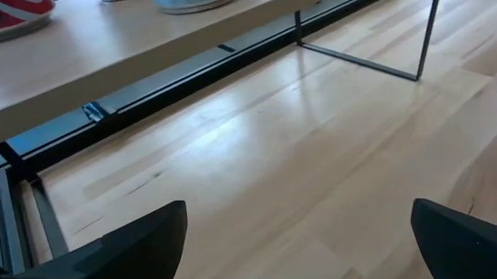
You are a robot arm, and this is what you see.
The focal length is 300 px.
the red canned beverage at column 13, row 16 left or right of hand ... Left.
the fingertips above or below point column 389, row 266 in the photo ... Above.
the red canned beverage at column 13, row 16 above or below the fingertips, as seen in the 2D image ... Above.
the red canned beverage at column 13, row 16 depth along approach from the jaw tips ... 9.8 centimeters.
